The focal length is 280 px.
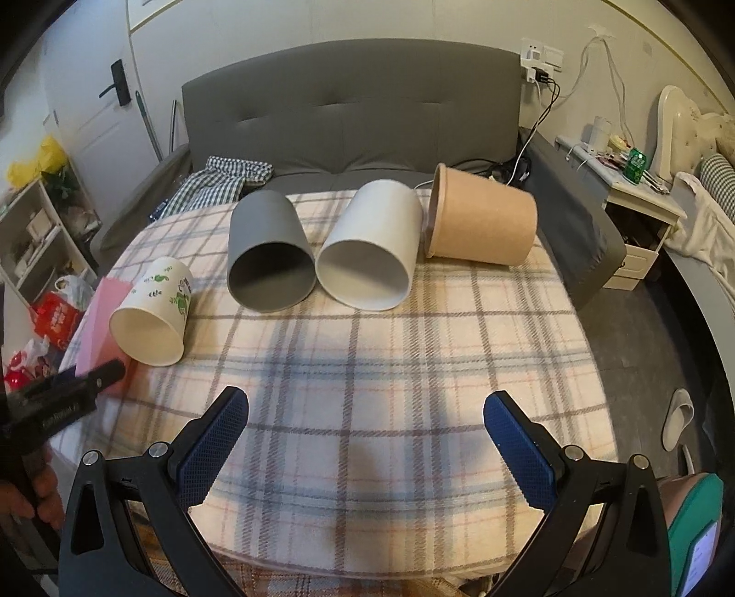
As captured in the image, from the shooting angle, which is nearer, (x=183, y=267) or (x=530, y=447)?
(x=530, y=447)

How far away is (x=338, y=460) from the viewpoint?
0.15 meters

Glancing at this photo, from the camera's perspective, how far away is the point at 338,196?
344mm

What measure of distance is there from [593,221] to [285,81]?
0.92 metres

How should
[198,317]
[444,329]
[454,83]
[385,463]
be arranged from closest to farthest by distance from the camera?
[385,463], [444,329], [198,317], [454,83]

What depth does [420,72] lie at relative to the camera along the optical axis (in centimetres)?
59.7

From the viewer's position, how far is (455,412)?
0.17m

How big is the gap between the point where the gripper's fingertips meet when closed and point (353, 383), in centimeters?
6.1

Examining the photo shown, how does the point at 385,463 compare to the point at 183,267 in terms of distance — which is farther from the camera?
the point at 183,267

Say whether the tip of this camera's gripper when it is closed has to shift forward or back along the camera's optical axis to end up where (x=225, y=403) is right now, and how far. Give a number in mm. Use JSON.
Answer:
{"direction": "back", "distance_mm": 41}

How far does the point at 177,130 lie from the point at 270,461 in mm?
1279

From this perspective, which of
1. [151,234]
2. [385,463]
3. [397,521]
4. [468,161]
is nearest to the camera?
[397,521]

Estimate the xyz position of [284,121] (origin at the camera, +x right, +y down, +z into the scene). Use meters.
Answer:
(-0.268, -0.599, 0.735)

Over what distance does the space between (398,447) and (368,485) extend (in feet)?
0.10

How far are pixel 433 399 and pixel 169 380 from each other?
0.21m

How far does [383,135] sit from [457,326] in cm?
76.3

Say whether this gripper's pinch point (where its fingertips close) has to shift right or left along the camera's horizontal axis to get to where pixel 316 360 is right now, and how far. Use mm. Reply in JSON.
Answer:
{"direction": "left", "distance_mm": 38}

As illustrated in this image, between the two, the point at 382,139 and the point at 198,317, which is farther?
the point at 382,139

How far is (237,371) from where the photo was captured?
19.6 centimetres

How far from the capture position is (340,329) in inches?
8.54

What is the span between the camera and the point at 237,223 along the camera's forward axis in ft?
0.71

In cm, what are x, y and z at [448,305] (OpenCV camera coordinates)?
(6.6, -0.3, 22.5)

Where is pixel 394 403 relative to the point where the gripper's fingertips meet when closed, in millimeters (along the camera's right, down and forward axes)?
(16, 25, 48)

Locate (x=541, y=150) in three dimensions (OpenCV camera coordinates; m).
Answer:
(0.506, -0.462, 0.615)

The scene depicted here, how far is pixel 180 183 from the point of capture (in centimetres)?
81.8

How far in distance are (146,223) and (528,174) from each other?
1.23 meters

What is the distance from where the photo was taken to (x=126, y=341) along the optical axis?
0.18 metres
